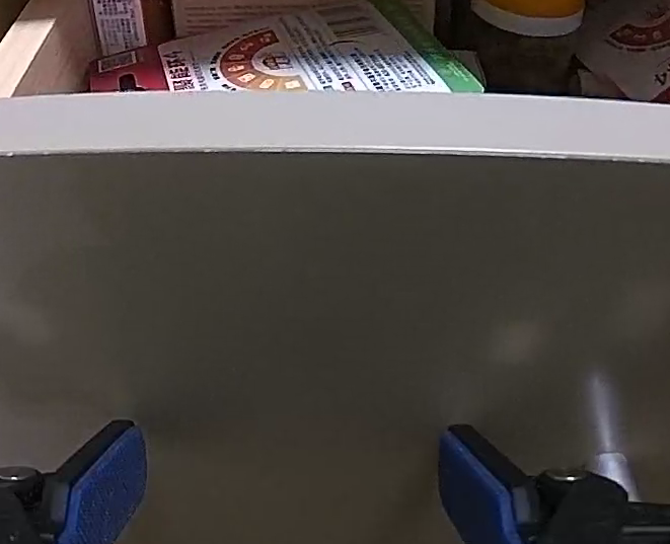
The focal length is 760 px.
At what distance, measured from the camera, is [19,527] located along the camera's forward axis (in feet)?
0.283

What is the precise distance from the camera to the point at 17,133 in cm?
12.5

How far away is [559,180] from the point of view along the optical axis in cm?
12.6

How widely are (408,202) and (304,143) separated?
0.066ft

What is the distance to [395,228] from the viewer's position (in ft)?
0.437

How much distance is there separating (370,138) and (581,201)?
1.49 inches

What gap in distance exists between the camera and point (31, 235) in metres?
0.135

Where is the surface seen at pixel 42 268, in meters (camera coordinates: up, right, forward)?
(0.001, -0.055, 0.141)

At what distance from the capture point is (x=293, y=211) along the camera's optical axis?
0.430 ft

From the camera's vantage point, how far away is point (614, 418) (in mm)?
162

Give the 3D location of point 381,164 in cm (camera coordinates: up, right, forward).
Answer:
(1.7, 0.8, 12.4)

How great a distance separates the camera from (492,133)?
0.126 meters

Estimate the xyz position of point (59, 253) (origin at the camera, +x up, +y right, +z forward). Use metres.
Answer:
(0.003, -0.051, 0.138)

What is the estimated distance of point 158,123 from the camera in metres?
0.126
